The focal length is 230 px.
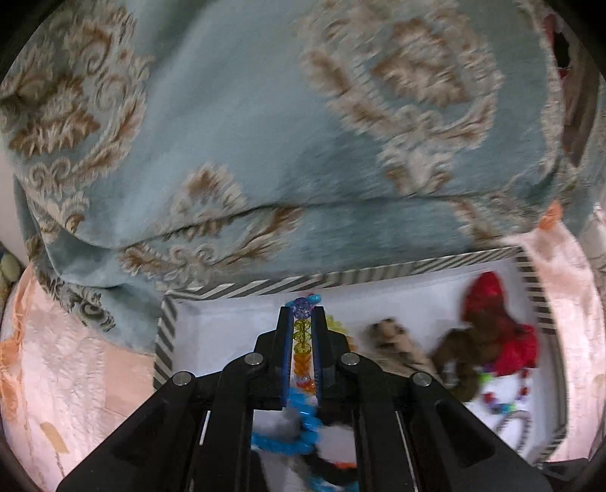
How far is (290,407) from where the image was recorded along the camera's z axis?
13.0 cm

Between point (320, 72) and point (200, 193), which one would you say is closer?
point (320, 72)

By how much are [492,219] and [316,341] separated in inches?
8.16

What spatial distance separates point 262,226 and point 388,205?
106mm

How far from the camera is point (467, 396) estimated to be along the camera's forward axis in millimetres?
115

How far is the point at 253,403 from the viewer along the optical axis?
6.5cm

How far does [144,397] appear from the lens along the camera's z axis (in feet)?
0.440

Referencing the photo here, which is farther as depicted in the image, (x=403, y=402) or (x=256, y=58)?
(x=256, y=58)

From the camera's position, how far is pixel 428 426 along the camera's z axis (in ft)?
0.146

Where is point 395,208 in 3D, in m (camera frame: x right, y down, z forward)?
(0.079, -0.039, 0.187)

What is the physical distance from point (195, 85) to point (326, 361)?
0.189 m

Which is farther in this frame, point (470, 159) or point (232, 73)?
point (470, 159)

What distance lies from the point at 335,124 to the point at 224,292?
137 millimetres

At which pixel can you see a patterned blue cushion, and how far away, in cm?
(266, 133), 13.8 cm

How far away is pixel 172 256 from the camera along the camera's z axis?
182mm

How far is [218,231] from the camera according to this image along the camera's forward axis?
7.17 inches

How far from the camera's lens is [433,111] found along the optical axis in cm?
14.4

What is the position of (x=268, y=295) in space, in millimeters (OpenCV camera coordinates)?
(-26, 31, 170)

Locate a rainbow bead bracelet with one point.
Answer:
(302, 341)
